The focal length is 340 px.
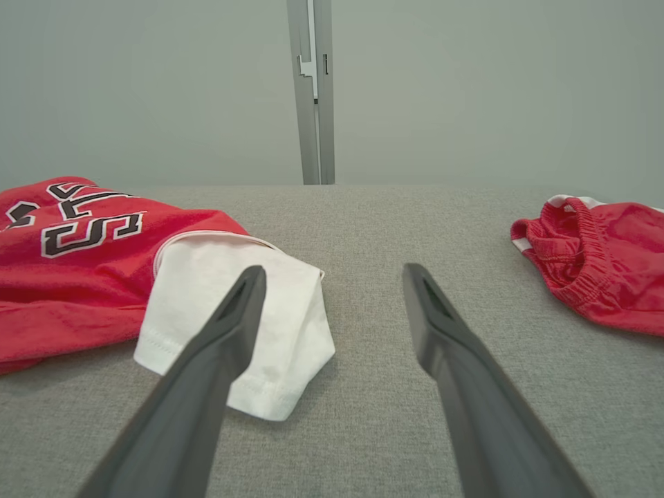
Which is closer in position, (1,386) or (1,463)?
(1,463)

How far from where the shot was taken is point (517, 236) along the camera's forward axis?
0.323m

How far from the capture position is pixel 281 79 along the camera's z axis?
26.14 inches

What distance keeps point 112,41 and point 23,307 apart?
2.194ft

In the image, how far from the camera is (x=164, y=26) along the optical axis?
62.3 cm

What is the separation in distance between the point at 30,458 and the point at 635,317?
0.378 metres

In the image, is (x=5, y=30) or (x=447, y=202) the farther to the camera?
(x=5, y=30)

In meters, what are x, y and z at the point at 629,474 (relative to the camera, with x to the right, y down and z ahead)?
(0.147, 0.112, 0.165)

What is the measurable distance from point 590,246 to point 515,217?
4.65 inches

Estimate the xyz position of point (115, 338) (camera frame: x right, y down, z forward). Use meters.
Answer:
(-0.138, 0.057, 0.211)

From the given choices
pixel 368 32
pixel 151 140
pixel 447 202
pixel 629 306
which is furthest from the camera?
pixel 151 140

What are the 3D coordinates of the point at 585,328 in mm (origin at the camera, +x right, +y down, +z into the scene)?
(176, 55, 238)

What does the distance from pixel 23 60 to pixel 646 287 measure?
1061 mm

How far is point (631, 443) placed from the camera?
6.94 inches

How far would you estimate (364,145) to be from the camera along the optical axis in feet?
2.399

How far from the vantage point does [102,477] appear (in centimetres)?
5.1

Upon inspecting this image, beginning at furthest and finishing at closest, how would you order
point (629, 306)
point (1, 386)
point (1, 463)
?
point (629, 306) > point (1, 386) > point (1, 463)

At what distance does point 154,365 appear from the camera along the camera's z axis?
179 millimetres

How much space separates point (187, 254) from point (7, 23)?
0.844 m

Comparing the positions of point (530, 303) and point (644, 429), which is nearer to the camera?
point (644, 429)

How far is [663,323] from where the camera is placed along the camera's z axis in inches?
8.63

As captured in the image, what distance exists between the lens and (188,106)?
703mm

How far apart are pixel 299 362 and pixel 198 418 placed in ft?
0.433
